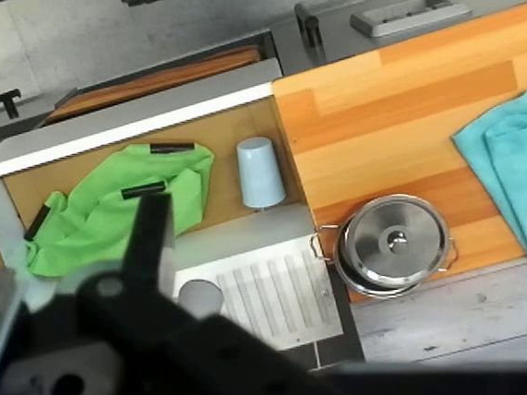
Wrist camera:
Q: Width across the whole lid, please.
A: 97 millimetres.
